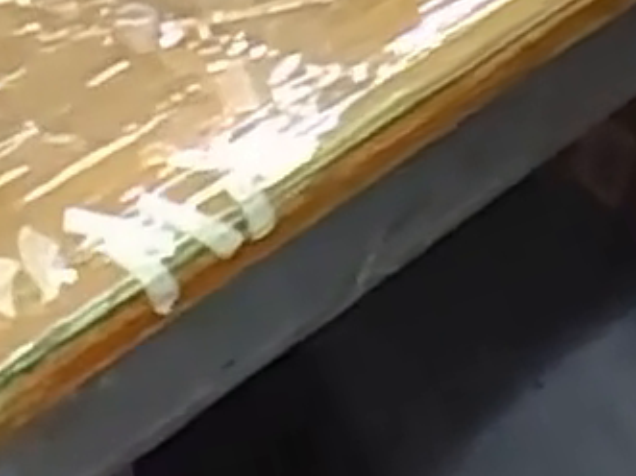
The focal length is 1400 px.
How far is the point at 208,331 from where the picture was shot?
0.269m

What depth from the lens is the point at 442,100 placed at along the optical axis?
0.893 ft

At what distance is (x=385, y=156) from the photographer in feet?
0.880

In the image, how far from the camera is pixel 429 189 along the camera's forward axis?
29.6 cm

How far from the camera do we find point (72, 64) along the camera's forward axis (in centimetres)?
26.4

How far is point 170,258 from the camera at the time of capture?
0.242 meters

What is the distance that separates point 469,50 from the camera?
0.903 feet

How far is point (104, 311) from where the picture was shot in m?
0.236
